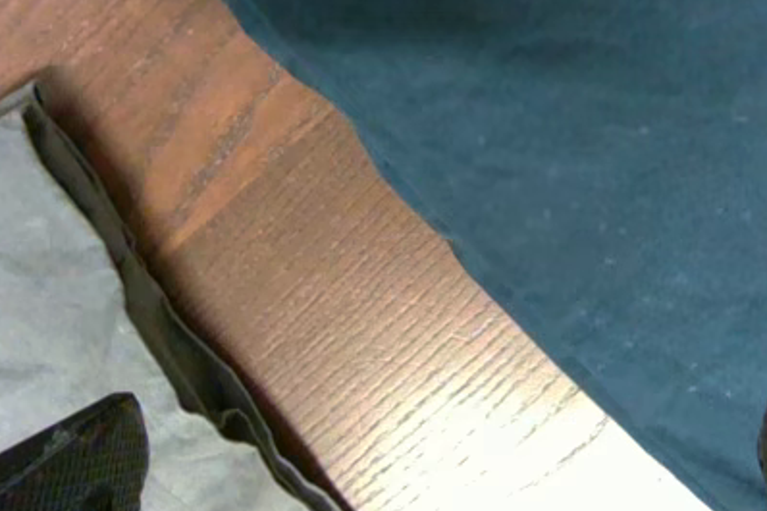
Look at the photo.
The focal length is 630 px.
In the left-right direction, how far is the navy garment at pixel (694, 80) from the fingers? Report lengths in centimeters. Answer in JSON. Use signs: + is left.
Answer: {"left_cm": -8.7}
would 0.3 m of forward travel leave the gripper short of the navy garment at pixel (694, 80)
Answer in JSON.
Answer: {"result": false}
